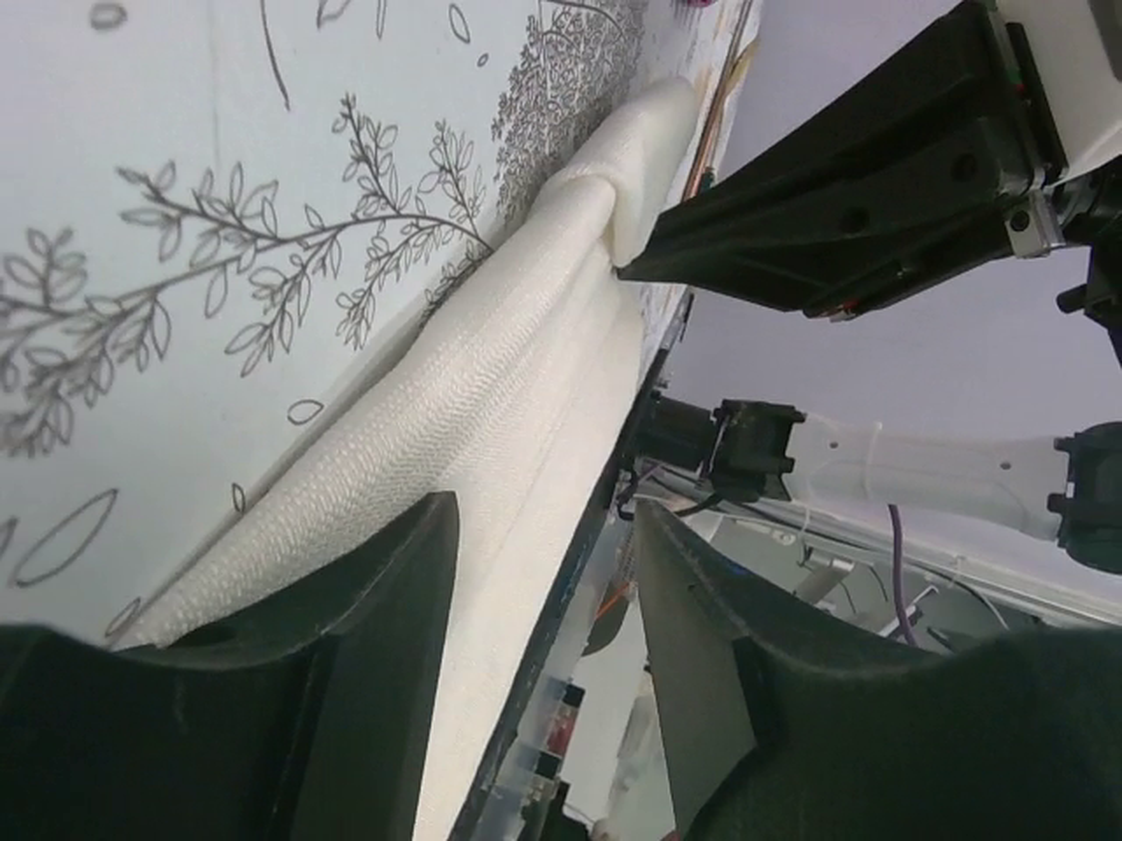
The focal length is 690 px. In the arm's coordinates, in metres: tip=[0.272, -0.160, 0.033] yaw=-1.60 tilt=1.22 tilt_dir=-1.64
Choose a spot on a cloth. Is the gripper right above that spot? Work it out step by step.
Cloth: at (551, 377)
Where the gripper would land: (460, 483)
Offset right in the image ≈ 0.052 m
Offset up in the image ≈ -0.020 m (measured parallel to the ground, though from here the point appears above the landing spot)
Image right, in the arm's axes = (cos(yaw), sin(yaw)) = (cos(-1.60), sin(-1.60)) = (-0.029, -1.000)
Image up, in the arm's axes = (-sin(yaw), cos(yaw)) = (1.000, -0.029)
Move = offset right × image right + offset up × image up = 0.052 × (-0.029, -1.000) + (-0.020) × (1.000, -0.029) = (-0.022, -0.051) m
Goal = tip + move = (0.272, -0.160) + (-0.022, -0.051) = (0.250, -0.211) m
Distance to move = √((-0.022)² + (-0.051)²) = 0.056 m
Lined up (within 0.02 m)? 0.056 ≥ 0.02, so no
